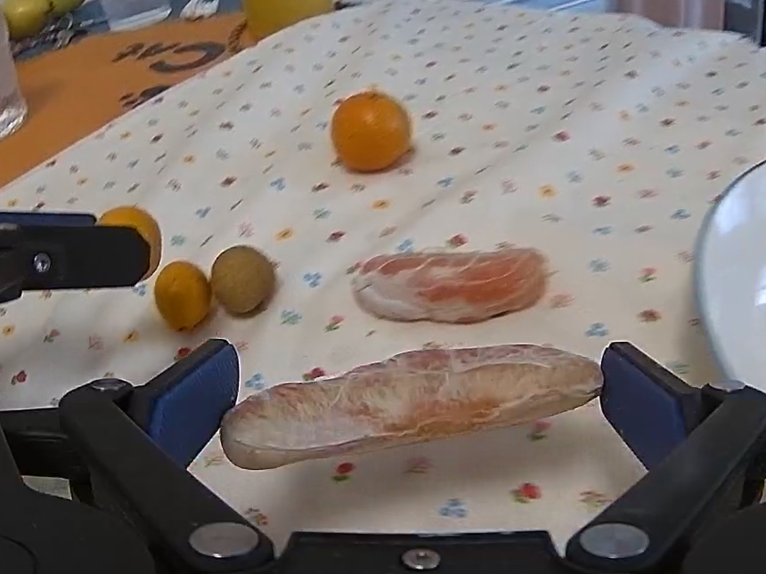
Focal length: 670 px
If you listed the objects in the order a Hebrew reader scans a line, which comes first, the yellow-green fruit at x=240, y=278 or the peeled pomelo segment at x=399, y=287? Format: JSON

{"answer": "the peeled pomelo segment"}

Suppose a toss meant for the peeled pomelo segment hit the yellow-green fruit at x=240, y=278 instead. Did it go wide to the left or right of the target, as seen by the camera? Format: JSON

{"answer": "left"}

